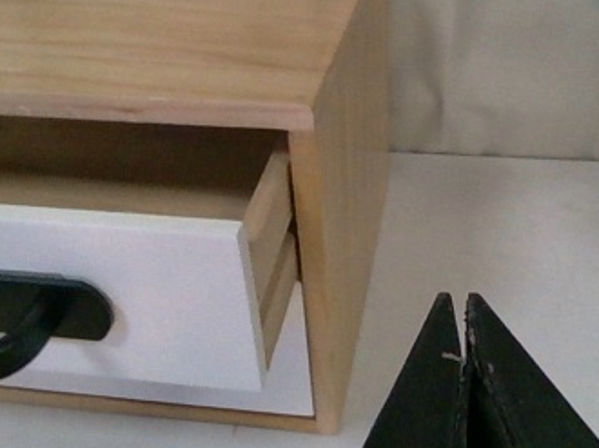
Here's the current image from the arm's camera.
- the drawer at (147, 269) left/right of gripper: Left
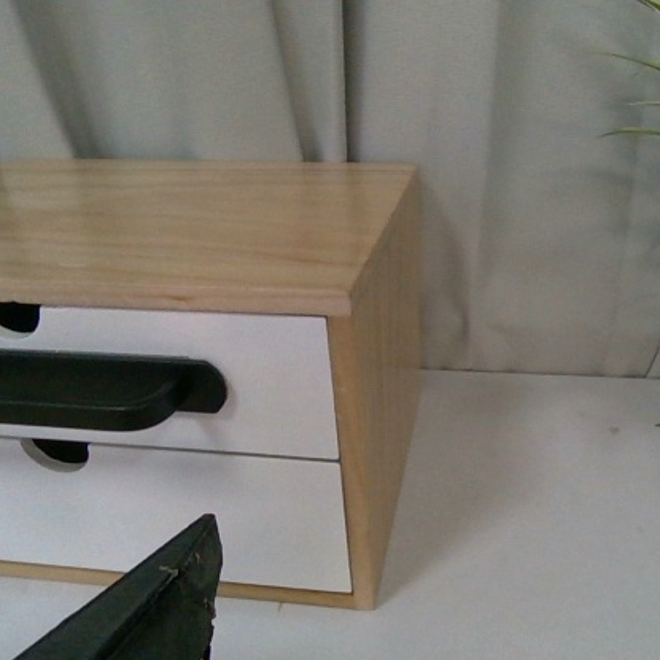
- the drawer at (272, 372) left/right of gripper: Left
